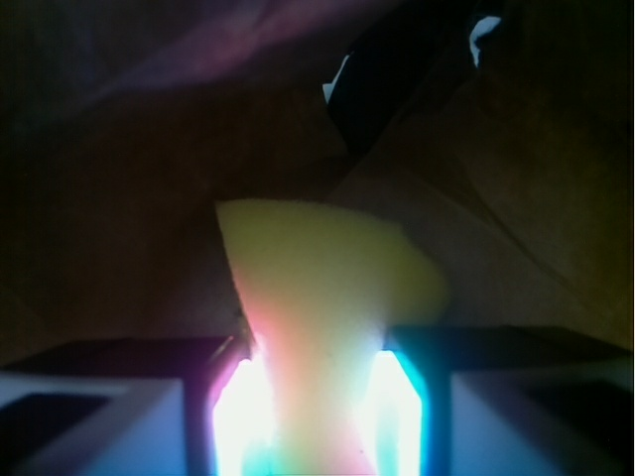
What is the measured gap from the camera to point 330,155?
8.7 centimetres

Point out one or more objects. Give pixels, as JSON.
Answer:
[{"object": "green sponge", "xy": [327, 262]}]
